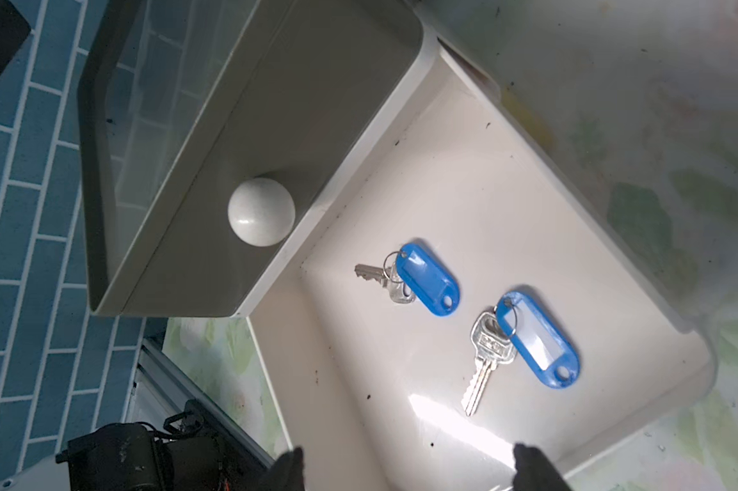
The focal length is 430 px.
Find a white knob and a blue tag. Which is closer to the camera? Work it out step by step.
White knob: at (261, 202), depth ≈ 18.9 cm
Blue tag: at (419, 269), depth ≈ 25.4 cm
Compare the depths: 18.9 < 25.4
Closer to the camera: white knob
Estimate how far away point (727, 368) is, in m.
0.221
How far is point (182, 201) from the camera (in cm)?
18.9
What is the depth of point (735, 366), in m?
0.219
